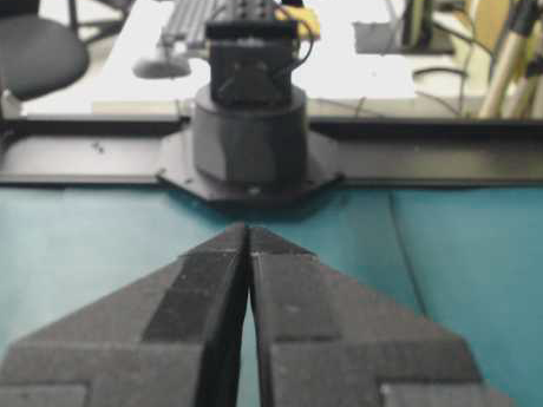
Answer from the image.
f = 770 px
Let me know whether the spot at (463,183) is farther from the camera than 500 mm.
Yes
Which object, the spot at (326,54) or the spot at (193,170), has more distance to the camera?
spot at (326,54)
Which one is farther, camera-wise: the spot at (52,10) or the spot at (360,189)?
spot at (52,10)
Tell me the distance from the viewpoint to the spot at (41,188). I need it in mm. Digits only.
763
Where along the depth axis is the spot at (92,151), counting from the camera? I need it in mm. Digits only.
841
